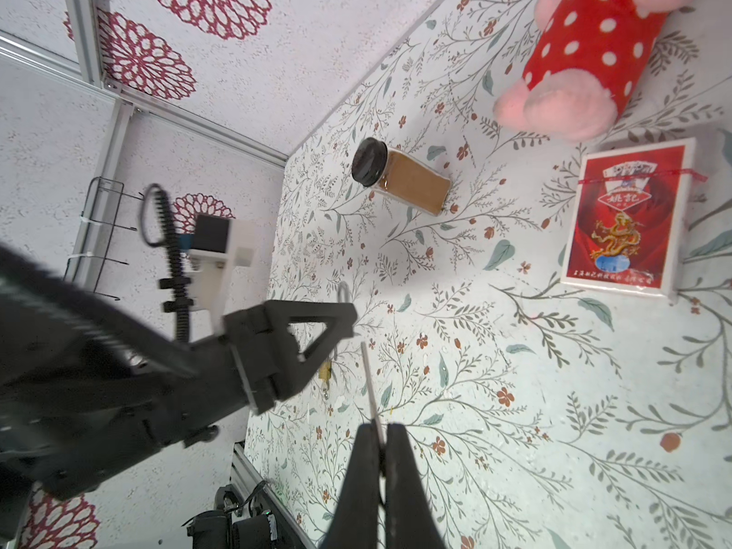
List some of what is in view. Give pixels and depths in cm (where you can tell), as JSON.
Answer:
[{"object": "brown spice jar", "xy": [403, 179], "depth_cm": 30.1}, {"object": "thin silver key", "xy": [368, 380]}]

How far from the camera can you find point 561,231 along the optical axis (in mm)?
234

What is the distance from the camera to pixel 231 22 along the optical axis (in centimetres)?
54.2

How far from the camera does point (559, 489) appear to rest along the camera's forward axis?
0.210 m

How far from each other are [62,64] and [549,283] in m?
0.973

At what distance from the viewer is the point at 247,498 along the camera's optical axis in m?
0.668

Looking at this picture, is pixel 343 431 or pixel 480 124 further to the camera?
pixel 343 431

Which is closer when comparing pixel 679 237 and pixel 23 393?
pixel 23 393

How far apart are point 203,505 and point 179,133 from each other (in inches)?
33.54

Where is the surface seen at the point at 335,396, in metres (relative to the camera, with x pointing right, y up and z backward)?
(-0.044, -0.169, -0.463)

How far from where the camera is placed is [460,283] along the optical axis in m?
0.308

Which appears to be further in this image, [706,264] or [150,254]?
[150,254]

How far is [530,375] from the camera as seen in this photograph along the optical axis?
23.7 centimetres

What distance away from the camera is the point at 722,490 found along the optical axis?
0.491 ft

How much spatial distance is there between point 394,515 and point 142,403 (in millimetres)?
181

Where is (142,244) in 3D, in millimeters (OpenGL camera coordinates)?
(-510, 66, -732)

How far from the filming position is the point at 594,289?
0.645 feet

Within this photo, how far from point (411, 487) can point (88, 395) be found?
16.0 cm
